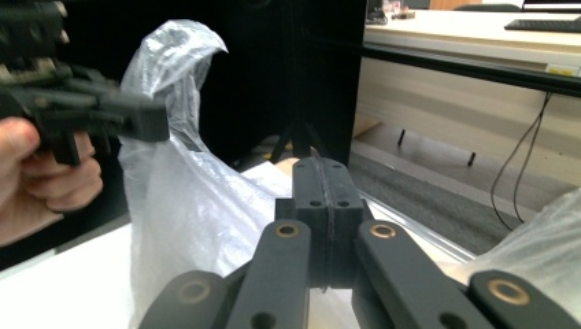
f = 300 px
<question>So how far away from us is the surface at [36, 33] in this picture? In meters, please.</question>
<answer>Estimated at 0.2 metres.</answer>
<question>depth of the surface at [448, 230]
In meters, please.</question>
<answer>The surface at [448, 230] sits about 1.4 metres away.</answer>
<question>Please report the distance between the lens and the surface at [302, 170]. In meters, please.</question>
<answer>About 0.1 metres.</answer>
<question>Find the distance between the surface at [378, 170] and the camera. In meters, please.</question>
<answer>The depth is 1.9 metres.</answer>
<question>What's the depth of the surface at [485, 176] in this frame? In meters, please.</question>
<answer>Estimated at 1.7 metres.</answer>
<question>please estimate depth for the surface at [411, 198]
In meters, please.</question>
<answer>Roughly 1.6 metres from the viewpoint.</answer>
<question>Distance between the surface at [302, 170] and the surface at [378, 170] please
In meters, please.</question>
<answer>~1.8 metres</answer>
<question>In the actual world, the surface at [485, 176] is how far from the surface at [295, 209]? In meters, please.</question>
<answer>That's roughly 2.0 metres.</answer>
